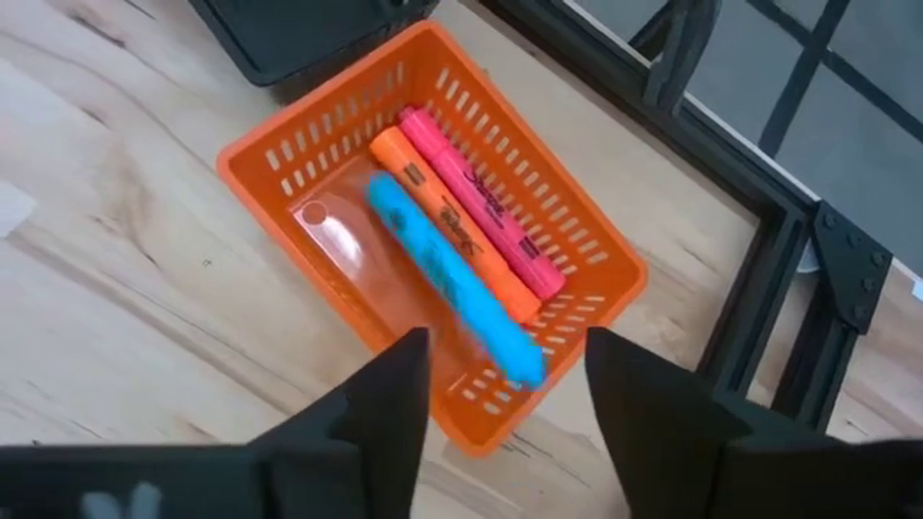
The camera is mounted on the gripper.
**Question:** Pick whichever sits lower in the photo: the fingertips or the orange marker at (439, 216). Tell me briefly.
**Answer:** The fingertips are lower in the photo.

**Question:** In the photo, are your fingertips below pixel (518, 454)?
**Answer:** No.

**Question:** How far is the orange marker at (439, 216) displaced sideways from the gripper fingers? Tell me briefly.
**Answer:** It comes to 0.023 m to the left.

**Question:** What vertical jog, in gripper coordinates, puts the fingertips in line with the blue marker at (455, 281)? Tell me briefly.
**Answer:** Shift 0.023 m down.

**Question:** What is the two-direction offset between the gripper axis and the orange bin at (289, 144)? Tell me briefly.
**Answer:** Shift 0.083 m to the left and 0.033 m up.

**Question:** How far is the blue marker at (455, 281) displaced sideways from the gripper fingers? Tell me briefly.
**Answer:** It comes to 0.014 m to the left.

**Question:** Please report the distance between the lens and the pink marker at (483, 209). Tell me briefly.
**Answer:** 0.237 m from the camera.

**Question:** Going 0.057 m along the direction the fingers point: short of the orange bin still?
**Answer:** yes

